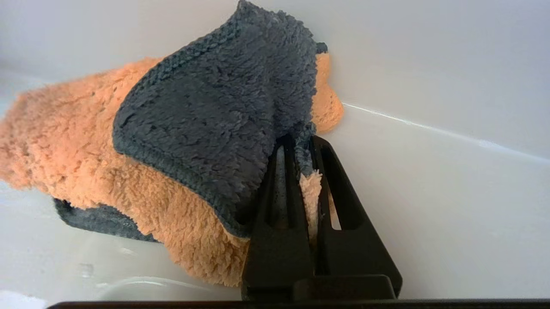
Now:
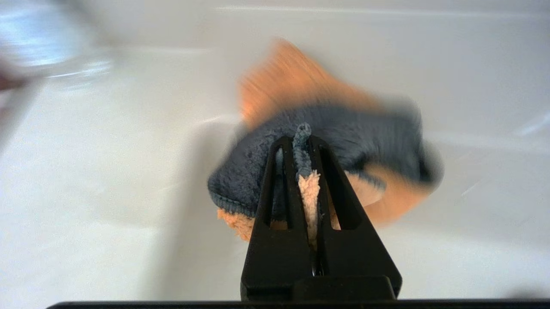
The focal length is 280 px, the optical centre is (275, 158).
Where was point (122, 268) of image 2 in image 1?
out of view
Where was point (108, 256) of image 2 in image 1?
out of view
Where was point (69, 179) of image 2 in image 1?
out of view
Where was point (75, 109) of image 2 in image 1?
out of view
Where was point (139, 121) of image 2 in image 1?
out of view
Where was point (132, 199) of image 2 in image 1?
out of view
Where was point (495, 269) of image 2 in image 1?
out of view
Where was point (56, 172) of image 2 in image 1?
out of view
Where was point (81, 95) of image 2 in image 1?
out of view
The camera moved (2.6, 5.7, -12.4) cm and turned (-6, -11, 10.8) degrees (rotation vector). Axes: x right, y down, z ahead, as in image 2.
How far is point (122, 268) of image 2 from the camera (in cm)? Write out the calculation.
In image 1: out of view, so can't triangulate
Estimated depth ≈ 24.3 cm
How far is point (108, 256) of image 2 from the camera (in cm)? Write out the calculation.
In image 1: out of view, so can't triangulate
Estimated depth ≈ 24.9 cm
